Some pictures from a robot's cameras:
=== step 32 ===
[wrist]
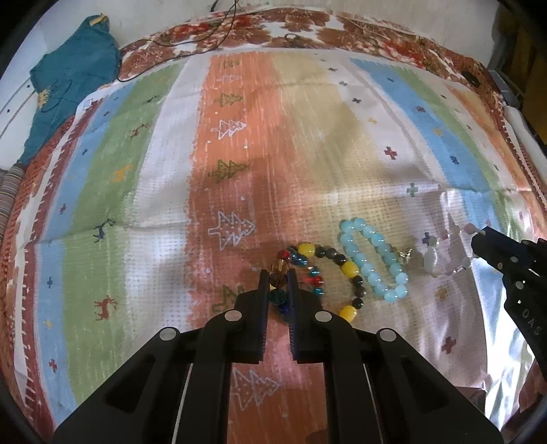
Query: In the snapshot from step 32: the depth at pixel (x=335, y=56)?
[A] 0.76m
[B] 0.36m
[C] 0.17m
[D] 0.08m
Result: B
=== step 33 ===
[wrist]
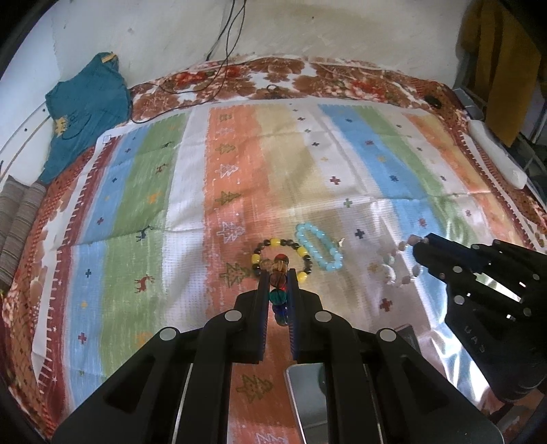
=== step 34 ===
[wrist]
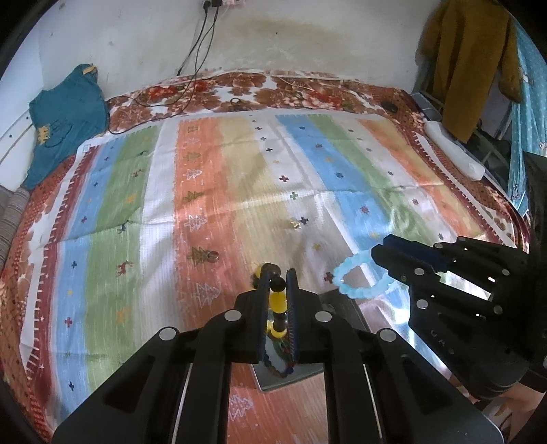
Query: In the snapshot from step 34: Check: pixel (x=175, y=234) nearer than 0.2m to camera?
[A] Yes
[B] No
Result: B
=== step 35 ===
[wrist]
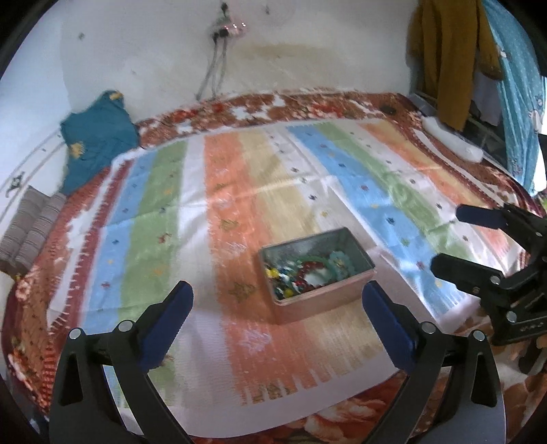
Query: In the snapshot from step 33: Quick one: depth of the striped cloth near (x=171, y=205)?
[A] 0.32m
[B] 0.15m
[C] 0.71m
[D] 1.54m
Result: A
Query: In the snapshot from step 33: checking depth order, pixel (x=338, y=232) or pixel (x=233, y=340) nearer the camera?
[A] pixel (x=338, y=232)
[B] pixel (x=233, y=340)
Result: B
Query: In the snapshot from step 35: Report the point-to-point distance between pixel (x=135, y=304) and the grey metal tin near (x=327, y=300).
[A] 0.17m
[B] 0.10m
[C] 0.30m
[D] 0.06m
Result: C
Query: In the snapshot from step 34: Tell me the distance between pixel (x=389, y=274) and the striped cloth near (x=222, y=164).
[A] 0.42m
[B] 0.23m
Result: A
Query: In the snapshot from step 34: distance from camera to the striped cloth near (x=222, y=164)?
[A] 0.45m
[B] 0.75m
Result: A
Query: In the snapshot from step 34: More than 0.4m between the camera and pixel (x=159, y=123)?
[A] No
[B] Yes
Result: B
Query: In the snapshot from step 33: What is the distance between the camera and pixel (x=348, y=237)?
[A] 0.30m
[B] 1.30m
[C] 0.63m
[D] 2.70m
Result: A
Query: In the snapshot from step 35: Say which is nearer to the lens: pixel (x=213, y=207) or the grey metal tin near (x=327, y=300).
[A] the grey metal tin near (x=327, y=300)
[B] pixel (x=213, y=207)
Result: A
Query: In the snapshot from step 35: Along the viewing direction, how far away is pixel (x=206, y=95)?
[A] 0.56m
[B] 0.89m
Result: B
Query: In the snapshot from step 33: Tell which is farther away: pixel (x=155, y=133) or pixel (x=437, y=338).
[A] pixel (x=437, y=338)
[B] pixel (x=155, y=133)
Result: B
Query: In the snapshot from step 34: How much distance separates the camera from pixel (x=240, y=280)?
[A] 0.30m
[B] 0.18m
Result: A
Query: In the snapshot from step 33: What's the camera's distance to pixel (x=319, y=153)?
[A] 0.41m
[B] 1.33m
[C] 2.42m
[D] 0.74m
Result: A
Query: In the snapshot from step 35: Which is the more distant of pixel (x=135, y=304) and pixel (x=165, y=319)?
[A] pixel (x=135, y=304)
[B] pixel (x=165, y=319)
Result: A
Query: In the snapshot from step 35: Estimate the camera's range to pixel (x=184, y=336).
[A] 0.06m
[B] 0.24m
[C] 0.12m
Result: B
